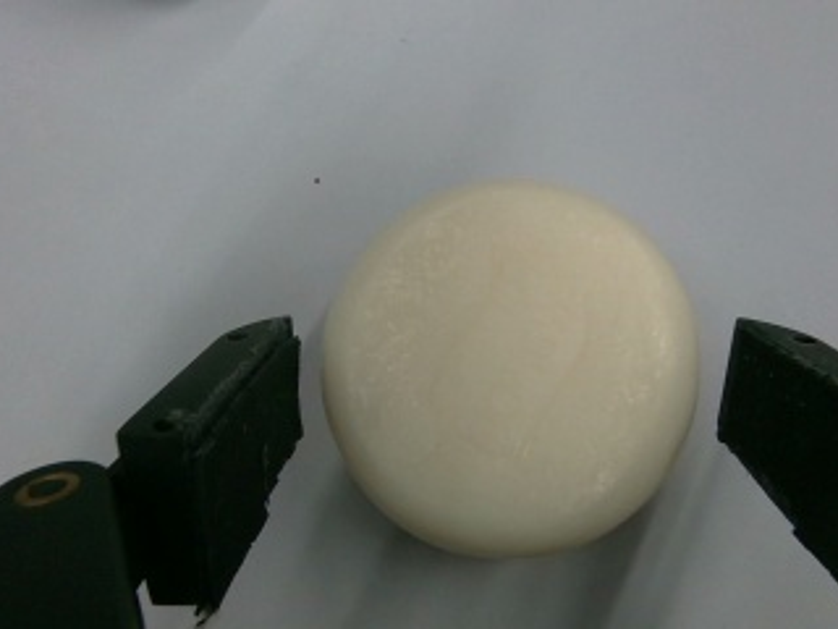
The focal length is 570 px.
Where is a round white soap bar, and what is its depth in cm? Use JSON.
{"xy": [509, 347], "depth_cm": 9.2}
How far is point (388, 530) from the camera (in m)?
0.121
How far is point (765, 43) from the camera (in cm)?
15.3
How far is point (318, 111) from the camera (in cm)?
14.9
